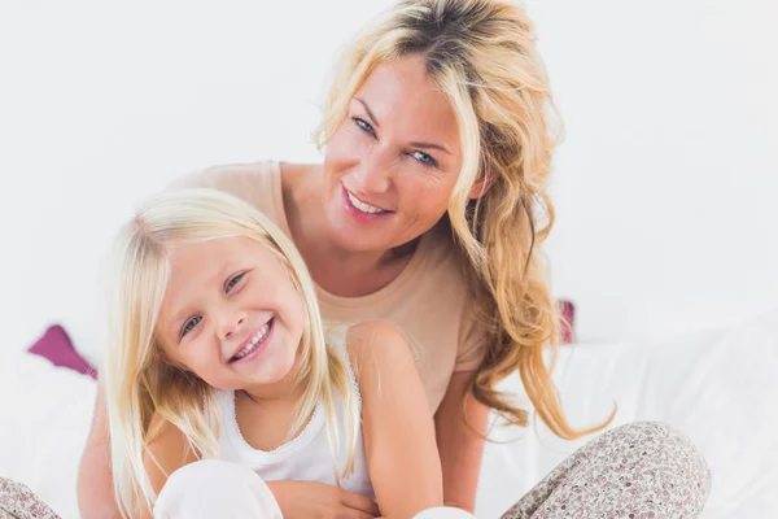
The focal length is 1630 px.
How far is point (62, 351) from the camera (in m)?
2.150
